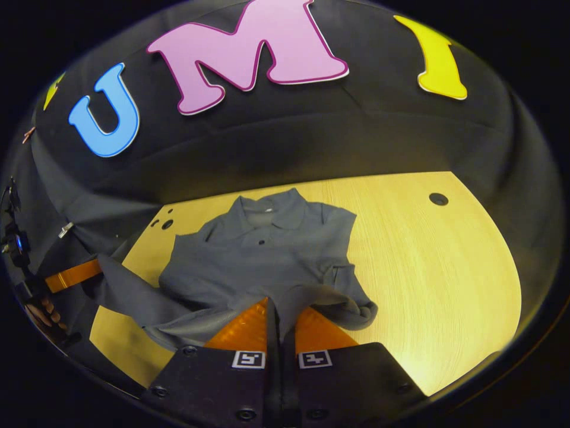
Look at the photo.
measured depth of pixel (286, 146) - 432 millimeters.
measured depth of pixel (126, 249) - 617 millimeters.
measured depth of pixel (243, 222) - 478 millimeters.
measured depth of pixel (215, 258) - 388 millimeters.
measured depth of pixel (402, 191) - 428 millimeters.
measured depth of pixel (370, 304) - 239 millimeters.
